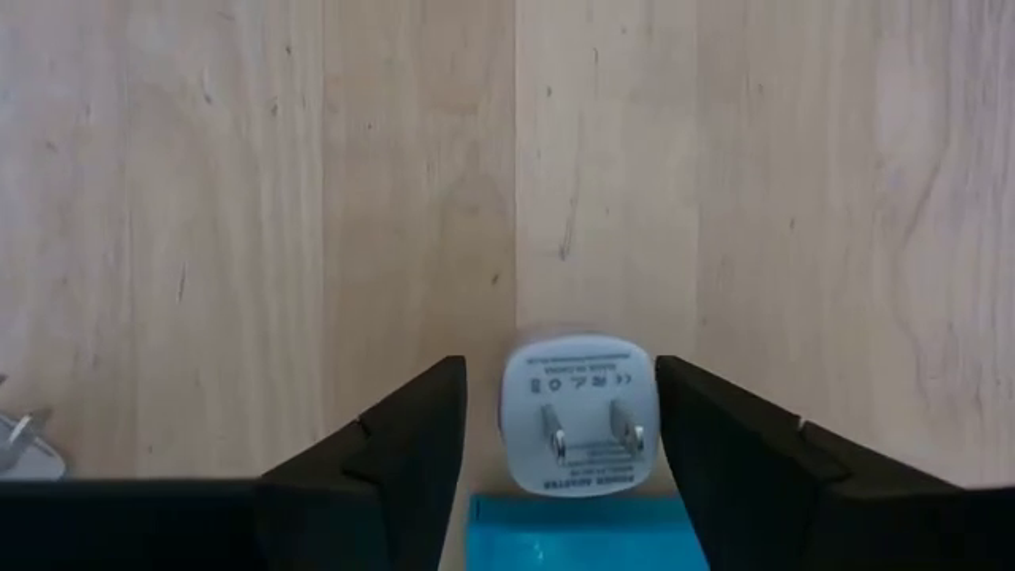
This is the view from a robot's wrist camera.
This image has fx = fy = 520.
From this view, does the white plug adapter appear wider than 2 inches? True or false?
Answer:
False
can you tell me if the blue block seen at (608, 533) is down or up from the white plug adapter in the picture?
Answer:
Down
